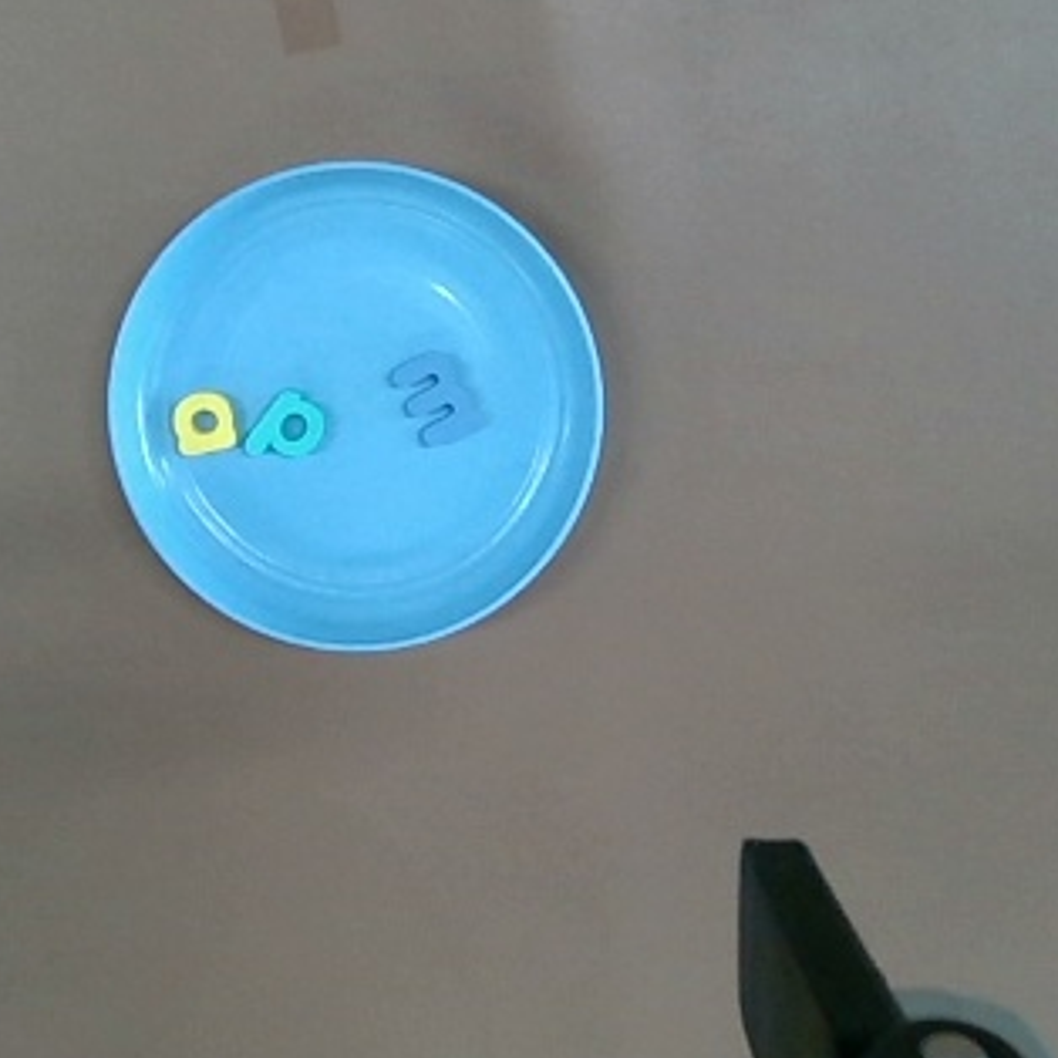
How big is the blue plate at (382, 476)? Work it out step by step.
True size ≈ 19.7 cm
Opposite edges: (109, 406), (601, 406)
Apparent size = 601 − 109 = 492 px
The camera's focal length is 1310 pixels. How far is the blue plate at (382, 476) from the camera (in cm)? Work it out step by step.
Depth = focal length × true size ÷ apparent size = 1310 × 19.7 ÷ 492 = 52.5 cm
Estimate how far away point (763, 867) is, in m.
0.143
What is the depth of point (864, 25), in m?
0.529
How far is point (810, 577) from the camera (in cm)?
55.5
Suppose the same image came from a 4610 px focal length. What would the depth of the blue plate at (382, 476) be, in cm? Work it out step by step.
Depth = focal length × true size ÷ apparent size = 4610 × 19.7 ÷ 492 = 184.6 cm
